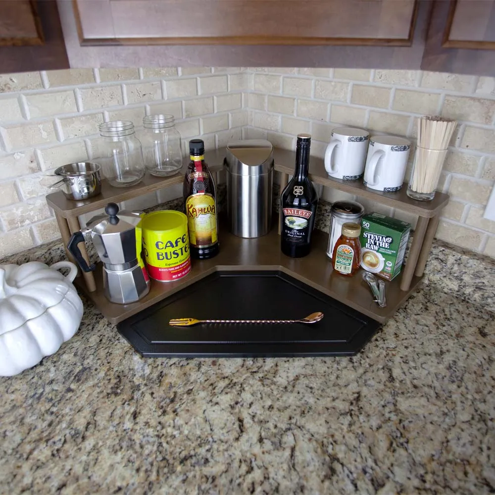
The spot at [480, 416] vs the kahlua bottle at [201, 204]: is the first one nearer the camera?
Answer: yes
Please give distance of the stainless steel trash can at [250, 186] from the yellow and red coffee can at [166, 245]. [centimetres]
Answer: 24.9 cm
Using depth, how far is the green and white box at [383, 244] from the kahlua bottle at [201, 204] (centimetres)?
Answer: 39.6 cm
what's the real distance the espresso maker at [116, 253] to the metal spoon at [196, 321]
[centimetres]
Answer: 20.6 cm
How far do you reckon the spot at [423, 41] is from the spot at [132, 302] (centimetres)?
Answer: 71.3 cm
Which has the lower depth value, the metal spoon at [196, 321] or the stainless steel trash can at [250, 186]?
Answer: the metal spoon
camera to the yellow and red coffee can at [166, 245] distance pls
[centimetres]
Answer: 110.4 cm
